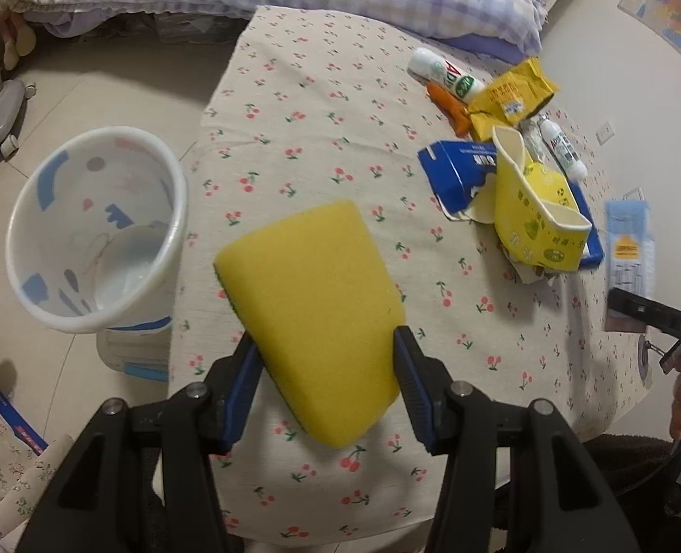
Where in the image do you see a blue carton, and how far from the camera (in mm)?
[459,169], 223 mm

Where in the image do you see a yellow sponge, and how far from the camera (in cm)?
[313, 312], 9.6 cm

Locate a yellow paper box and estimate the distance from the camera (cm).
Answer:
(531, 217), 17.3 cm

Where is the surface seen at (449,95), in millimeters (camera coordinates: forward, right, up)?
(271, 126, 202)

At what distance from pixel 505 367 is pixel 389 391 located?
14.5cm

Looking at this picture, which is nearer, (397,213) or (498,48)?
(397,213)

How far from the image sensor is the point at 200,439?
0.058 m

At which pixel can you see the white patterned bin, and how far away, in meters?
[95, 226], 0.270 meters

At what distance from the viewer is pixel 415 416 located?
79 millimetres

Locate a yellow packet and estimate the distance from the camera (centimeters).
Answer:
(512, 92), 23.3 centimeters

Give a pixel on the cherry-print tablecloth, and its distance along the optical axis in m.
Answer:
(319, 117), 0.227 m

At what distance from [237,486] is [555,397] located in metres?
0.269

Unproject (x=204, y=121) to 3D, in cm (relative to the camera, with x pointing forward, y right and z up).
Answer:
(21.1, -11.8, 13.4)

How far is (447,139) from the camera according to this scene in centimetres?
26.4

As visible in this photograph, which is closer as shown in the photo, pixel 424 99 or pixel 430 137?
pixel 430 137

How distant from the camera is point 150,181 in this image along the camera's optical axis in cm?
25.0

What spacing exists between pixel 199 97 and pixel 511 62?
0.708m

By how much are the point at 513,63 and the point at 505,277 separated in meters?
0.441

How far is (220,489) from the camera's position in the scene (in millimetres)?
133

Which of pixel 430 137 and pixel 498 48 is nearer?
pixel 430 137

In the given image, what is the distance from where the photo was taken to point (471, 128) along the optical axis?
276mm

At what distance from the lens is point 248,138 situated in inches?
8.37

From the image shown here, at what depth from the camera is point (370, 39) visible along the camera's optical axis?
0.989ft
